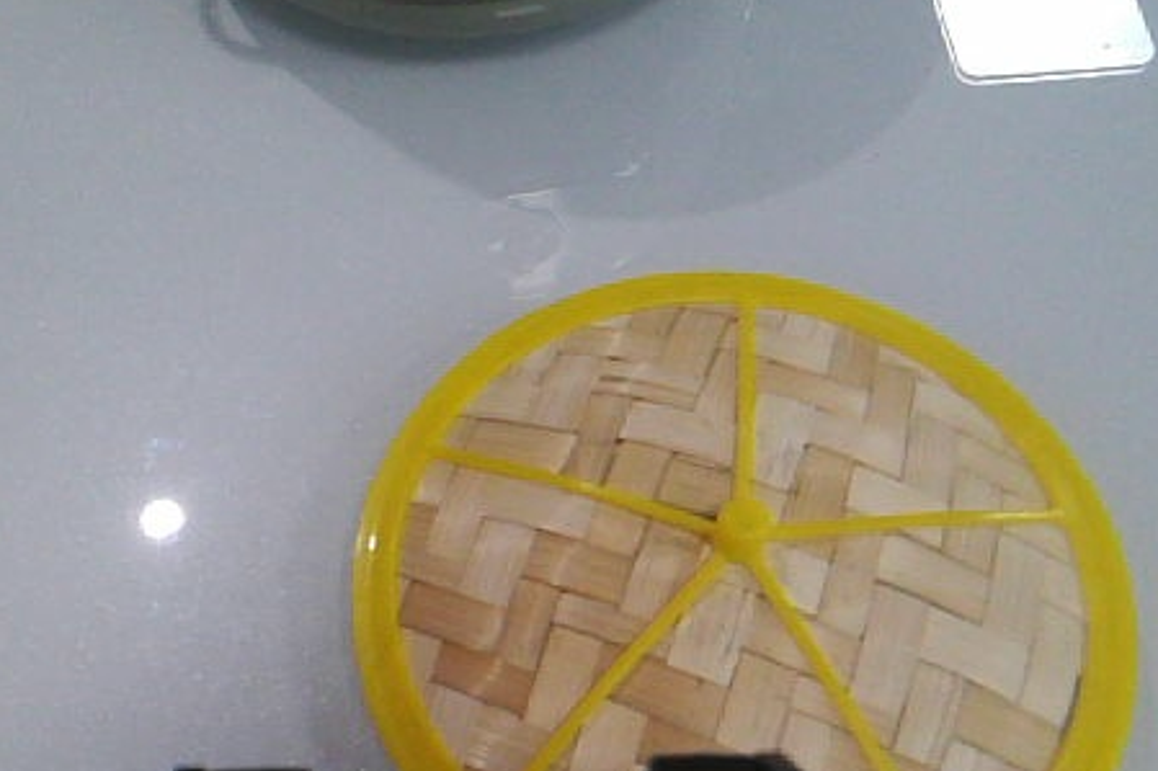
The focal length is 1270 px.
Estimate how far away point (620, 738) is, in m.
0.34
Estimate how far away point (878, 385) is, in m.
0.39
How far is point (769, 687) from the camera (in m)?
0.33
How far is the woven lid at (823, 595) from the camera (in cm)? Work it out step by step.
Real size ≈ 21.8 cm
Opposite edges: (360, 641), (1122, 566)
Apparent size = √((1122 − 360)² + (641 − 566)²) = 766 px
Depth = focal length × real size / apparent size = 1270 × 21.8 / 766 = 36.1 cm
